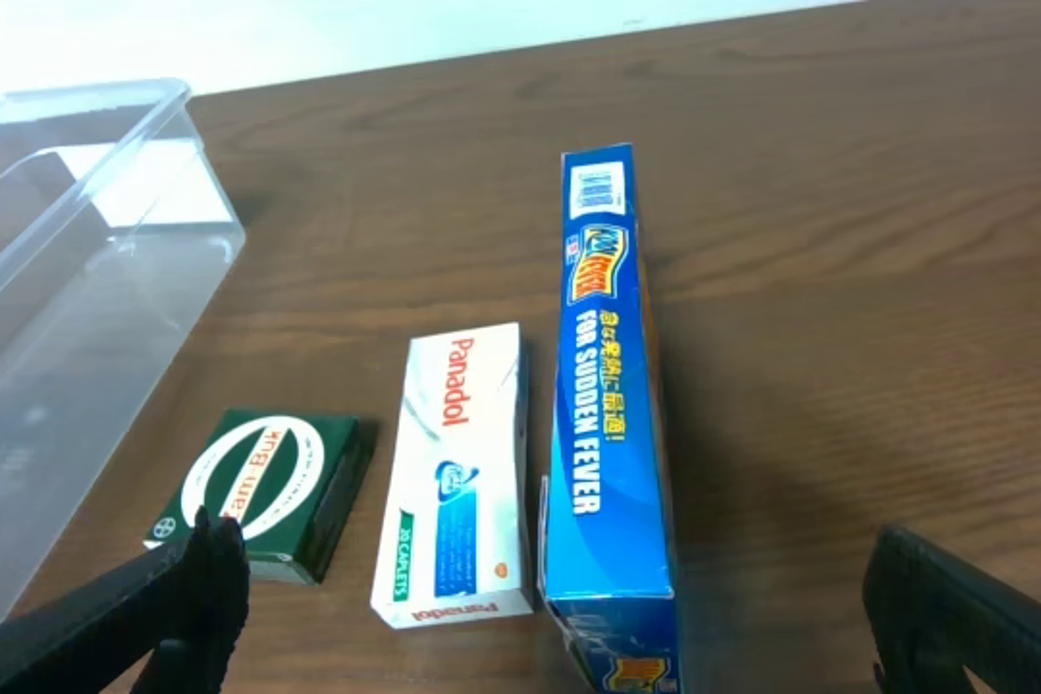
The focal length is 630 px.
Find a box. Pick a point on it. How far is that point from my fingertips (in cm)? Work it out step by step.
Where the fingertips would meet: at (553, 574), depth: about 9.5 cm
Box: at (452, 558), depth: about 20.9 cm
Ahead = object depth - fingertip depth = 20.9 - 9.5 = 11.4 cm
Right of the fingertips: about -3.4 cm
Down from the fingertips: about 3.7 cm
Straight-line distance = sqrt(ahead^2 + right^2 + down^2) = sqrt(11.4^2 + (-3.4)^2 + 3.7^2) = 12.5 cm
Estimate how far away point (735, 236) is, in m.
0.347
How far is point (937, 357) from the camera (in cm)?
27.5
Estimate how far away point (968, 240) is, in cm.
32.5
